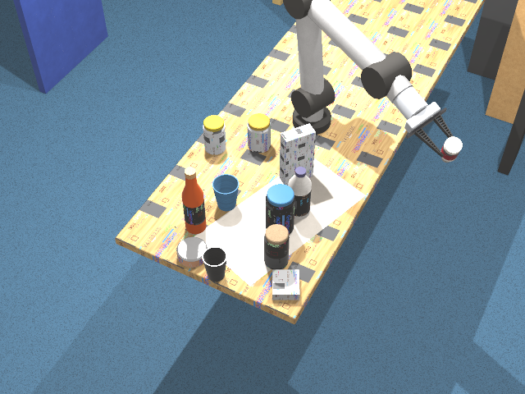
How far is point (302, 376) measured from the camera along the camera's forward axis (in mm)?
2733

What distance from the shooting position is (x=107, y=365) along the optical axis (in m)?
2.763

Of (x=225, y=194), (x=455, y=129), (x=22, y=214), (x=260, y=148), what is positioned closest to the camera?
(x=225, y=194)

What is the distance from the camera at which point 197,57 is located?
3.901 metres

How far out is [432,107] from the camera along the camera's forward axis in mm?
2037

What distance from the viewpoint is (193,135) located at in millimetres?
3536

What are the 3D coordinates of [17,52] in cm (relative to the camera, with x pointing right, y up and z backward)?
(-124.8, 73.8, -393.6)

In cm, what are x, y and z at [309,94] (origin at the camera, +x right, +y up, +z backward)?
(14.4, 31.2, -236.0)

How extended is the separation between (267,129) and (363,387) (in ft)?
3.291

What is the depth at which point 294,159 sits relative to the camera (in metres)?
2.243

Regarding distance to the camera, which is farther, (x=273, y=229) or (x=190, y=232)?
(x=190, y=232)

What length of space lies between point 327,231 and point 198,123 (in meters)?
1.532

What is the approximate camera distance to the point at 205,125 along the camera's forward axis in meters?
2.324

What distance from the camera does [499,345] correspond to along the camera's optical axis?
2811mm

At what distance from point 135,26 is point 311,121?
6.364 ft

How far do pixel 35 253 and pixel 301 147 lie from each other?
1394mm

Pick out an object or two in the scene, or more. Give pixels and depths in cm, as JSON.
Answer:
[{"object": "can", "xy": [191, 251], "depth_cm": 211.1}]
